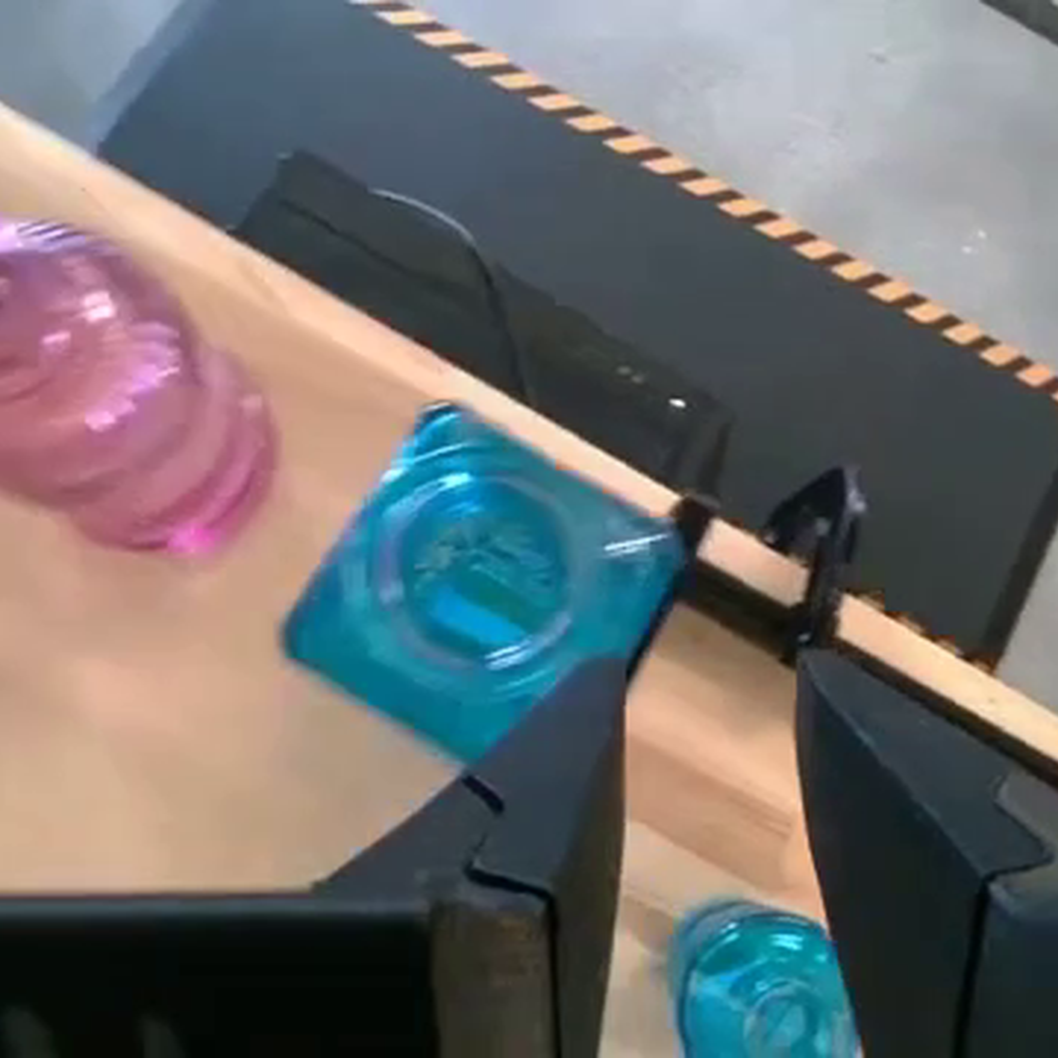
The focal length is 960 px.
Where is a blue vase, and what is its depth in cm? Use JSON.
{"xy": [486, 574], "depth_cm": 18.6}
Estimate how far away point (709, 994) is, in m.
0.345
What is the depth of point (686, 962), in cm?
36.3
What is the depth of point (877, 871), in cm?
7.9
